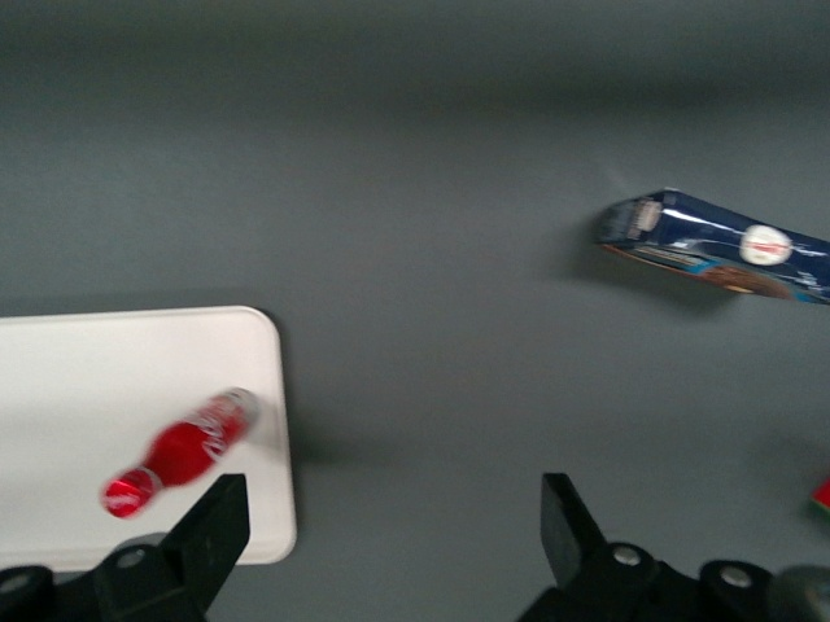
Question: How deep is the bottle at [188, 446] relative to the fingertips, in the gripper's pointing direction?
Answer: 217 mm along the approach axis.

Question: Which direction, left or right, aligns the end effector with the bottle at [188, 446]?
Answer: Left, as far as I can tell.

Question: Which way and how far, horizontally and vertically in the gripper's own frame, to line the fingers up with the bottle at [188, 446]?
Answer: Go 169 mm to the left and 79 mm down.

